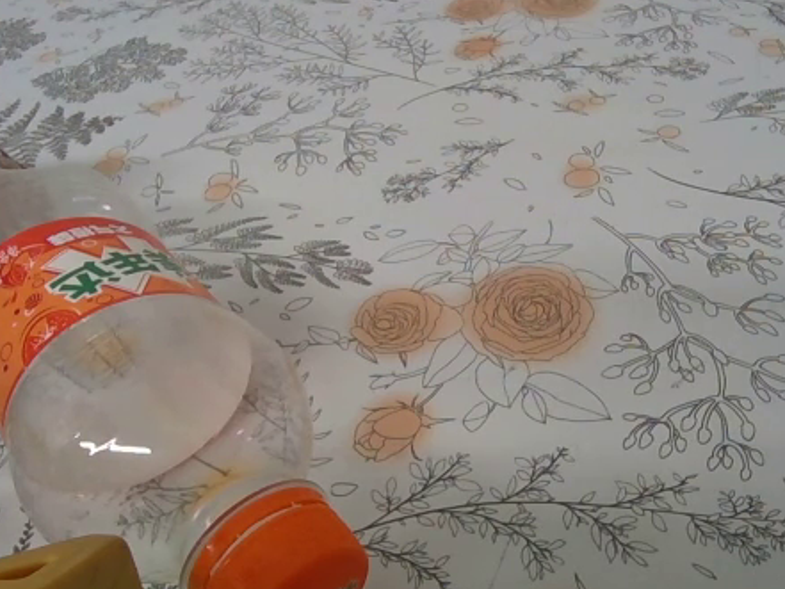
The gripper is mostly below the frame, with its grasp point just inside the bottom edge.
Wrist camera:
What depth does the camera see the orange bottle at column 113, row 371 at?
roughly 15 centimetres
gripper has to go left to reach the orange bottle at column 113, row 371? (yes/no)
yes
